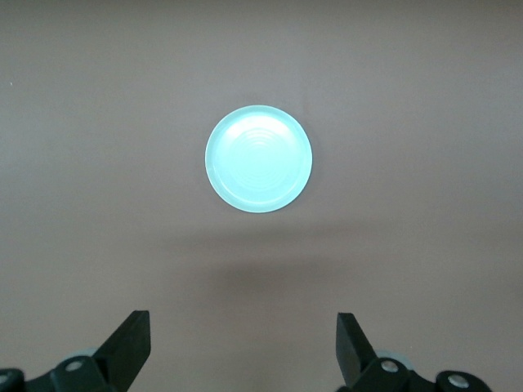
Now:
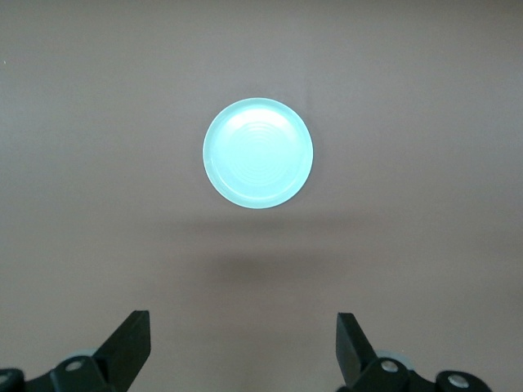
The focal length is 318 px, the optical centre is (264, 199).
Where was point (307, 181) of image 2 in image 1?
[307, 184]
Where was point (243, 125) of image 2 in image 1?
[242, 132]
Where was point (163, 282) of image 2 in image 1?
[170, 289]
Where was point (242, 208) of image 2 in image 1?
[245, 213]
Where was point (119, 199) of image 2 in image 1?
[124, 209]
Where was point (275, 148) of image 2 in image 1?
[275, 153]
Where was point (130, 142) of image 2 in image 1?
[133, 153]
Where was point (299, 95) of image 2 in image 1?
[296, 102]
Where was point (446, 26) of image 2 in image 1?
[434, 30]
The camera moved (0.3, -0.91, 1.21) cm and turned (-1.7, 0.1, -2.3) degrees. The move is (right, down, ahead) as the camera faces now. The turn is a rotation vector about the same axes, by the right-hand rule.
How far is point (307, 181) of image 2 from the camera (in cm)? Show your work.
Match in image 1: (307, 184)
Lens distortion: small
Corrected for the turn = (307, 184) rotated by (1.7, -0.1, 2.3) degrees = (307, 176)
Parallax in y = 176 - 181 = -5 px, too small to triangulate
Depth by eye ~ 55.0 cm
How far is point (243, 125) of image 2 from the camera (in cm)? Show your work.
Match in image 1: (242, 132)
Lens distortion: small
Corrected for the turn = (242, 132) rotated by (1.7, -0.1, 2.3) degrees = (244, 121)
Parallax in y = 121 - 125 = -4 px, too small to triangulate
Depth by eye ~ 53.5 cm
